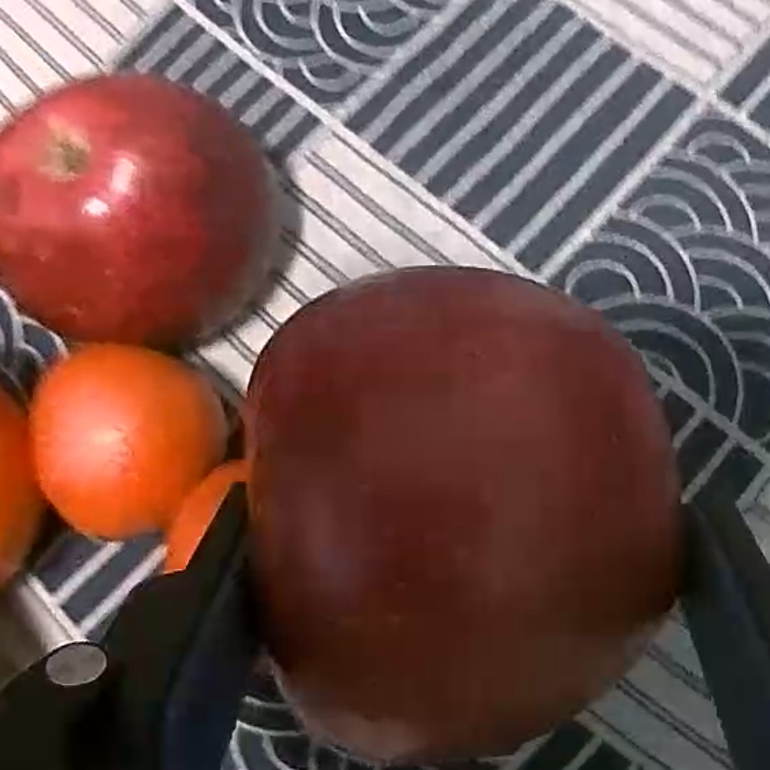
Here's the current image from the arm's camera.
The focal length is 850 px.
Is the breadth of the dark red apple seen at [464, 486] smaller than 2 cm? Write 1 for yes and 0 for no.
0
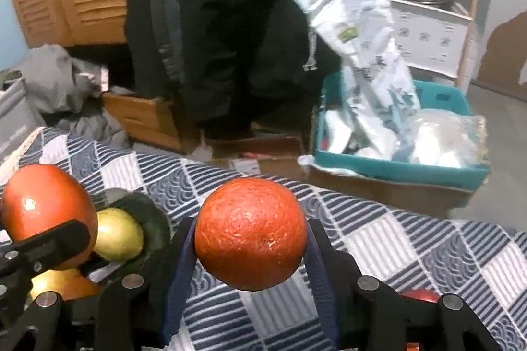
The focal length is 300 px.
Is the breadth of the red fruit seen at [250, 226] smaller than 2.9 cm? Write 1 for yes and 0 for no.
0
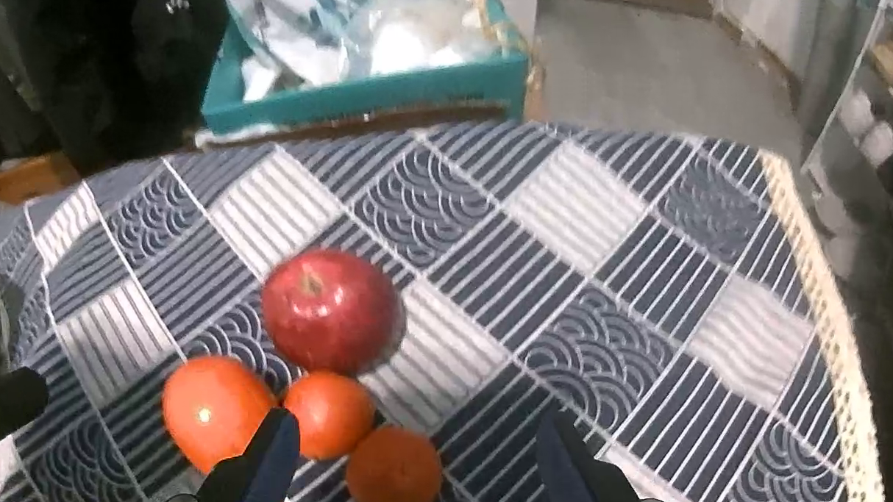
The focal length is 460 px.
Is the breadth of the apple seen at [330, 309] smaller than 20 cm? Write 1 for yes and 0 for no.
1
